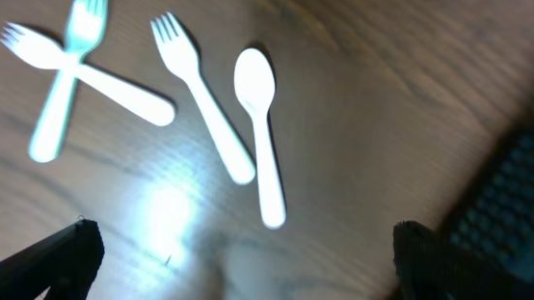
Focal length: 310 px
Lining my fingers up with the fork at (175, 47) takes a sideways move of 5.6cm to the left.
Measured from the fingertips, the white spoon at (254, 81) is 18.6cm away.
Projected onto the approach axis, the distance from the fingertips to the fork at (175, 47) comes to 19.3cm.
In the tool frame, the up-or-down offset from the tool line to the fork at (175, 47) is 1.6cm up.
